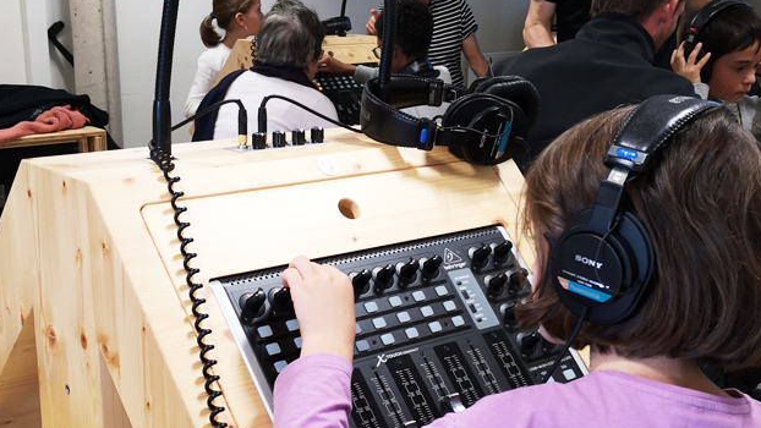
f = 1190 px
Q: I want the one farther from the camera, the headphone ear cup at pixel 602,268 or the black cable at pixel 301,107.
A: The black cable
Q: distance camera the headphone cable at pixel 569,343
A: 106.0 cm
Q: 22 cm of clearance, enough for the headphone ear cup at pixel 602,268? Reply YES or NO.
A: YES
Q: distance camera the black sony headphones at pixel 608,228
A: 100.8 cm
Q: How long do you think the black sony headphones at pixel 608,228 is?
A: 19.8 cm
